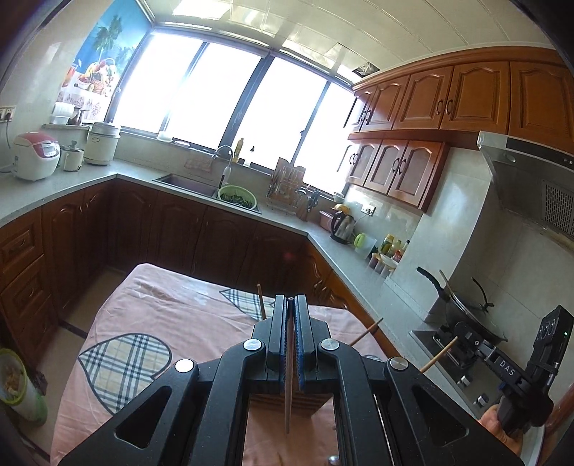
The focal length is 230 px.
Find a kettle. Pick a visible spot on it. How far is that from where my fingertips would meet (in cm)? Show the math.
Where the fingertips would meet: pixel (287, 303), depth ~ 13.1 cm
Kettle: pixel (343, 222), depth ~ 199.8 cm
Ahead = object depth - fingertip depth = 199.8 - 13.1 = 186.7 cm
Right of the fingertips ~ 49.2 cm
Down from the fingertips ~ -22.4 cm
Total distance = sqrt(ahead**2 + right**2 + down**2) = sqrt(186.7**2 + 49.2**2 + (-22.4)**2) = 194.4 cm
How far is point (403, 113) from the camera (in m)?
1.347
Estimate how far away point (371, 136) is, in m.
1.898
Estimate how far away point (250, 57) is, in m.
1.812
